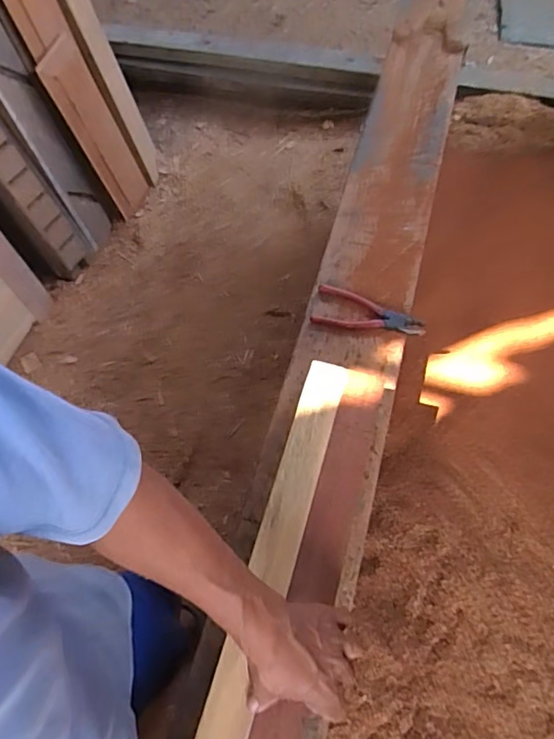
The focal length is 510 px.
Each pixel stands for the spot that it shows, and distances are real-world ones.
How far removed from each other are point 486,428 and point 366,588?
1.087 ft

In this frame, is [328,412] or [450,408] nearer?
[328,412]

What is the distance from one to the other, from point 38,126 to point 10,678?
1.57 m

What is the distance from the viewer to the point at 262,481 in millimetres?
753

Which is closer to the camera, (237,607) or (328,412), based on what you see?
(237,607)

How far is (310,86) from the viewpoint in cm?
209.1

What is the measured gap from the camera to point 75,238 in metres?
1.71

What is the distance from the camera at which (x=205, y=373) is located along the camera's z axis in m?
1.56

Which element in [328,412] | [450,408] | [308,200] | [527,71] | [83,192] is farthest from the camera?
[527,71]

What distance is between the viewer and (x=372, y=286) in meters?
0.92

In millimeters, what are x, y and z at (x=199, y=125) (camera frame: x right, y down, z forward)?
(-328, -1027, 2165)

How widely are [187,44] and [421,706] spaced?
7.401 ft

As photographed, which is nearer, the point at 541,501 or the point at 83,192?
the point at 541,501

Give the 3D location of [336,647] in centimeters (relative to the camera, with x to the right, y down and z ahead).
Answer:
(5.7, 26.9, 49.7)

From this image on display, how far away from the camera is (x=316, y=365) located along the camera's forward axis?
72.3cm

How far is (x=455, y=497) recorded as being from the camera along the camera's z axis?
0.79m

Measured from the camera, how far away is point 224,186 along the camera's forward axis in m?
2.00

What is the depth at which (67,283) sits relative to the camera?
1717mm

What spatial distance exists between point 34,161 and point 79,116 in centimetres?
19.9

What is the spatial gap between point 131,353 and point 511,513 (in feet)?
3.85

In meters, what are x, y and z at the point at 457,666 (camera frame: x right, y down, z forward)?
(0.237, 0.389, 0.675)

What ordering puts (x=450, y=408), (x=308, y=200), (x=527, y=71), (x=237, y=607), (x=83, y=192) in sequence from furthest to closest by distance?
1. (x=527, y=71)
2. (x=308, y=200)
3. (x=83, y=192)
4. (x=450, y=408)
5. (x=237, y=607)

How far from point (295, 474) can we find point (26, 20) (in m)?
1.43
